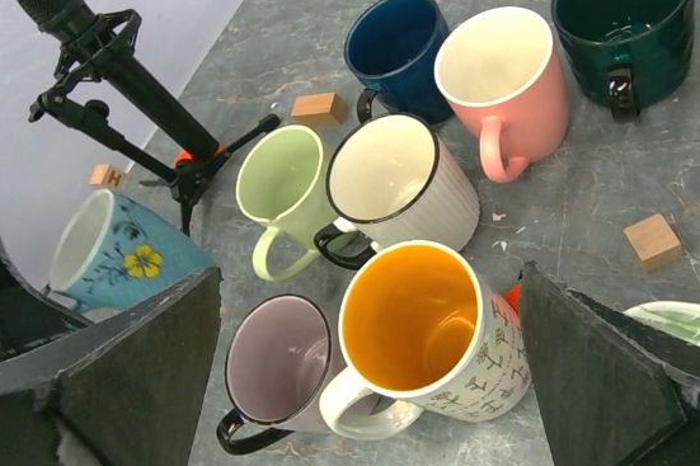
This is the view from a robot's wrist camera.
To line up the gripper with the blue mug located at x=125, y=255, which way, right or left, should the blue mug be moved in the camera's view?
right
If the image were wrongly displayed as its mirror image, which way would one look from the blue mug to find the handle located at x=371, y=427, right or left?
left
If pixels are streamed from the bottom row upward, does the handle arrive before the blue mug?
yes
